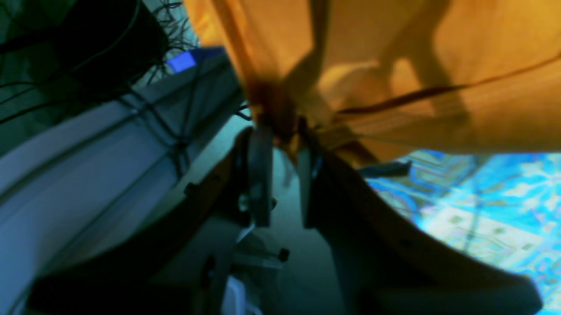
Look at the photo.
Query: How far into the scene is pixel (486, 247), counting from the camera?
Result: 18.6 cm
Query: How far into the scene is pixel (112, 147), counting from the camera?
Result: 12.8 cm
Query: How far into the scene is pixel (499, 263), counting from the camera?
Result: 19.3 cm
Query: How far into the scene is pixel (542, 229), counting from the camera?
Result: 17.1 cm
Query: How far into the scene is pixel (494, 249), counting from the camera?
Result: 18.6 cm
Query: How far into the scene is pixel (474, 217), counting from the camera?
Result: 17.2 cm
